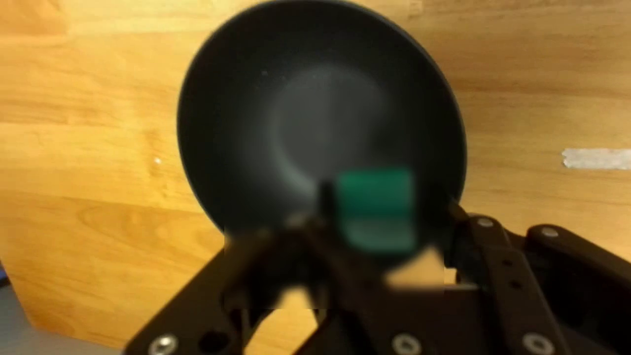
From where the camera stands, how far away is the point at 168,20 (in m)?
0.268

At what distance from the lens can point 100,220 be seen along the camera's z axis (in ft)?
1.246

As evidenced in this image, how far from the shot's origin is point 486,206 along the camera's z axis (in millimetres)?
257

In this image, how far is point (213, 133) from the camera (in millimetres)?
250

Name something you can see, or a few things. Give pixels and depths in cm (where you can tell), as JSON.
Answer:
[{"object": "green block", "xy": [377, 195]}, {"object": "black bowl", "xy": [221, 123], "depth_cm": 25.0}]

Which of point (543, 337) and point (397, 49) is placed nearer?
point (543, 337)

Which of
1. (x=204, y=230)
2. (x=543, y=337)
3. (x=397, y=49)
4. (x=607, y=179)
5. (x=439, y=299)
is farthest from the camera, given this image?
(x=204, y=230)

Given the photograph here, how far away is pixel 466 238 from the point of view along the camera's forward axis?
0.129 m

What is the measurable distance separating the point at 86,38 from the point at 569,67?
0.349 meters

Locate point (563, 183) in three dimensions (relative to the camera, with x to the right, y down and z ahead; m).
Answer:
(0.161, 0.003, 0.237)

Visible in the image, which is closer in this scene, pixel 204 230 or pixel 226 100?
pixel 226 100

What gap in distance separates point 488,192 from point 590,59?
0.317 feet

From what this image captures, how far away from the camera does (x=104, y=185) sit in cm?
35.6

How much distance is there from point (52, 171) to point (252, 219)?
0.812 ft

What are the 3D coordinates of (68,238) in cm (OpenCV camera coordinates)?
(-28.0, 6.8, 40.9)

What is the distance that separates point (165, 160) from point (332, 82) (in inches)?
6.79

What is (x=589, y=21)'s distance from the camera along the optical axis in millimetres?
198

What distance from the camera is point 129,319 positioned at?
0.440 m
